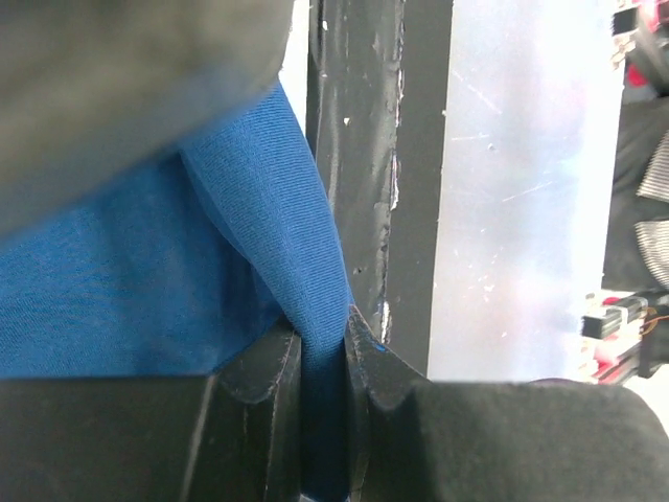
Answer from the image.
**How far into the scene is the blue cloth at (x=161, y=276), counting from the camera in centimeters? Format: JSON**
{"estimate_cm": 16.1}

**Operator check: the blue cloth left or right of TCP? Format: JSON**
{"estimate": "left"}

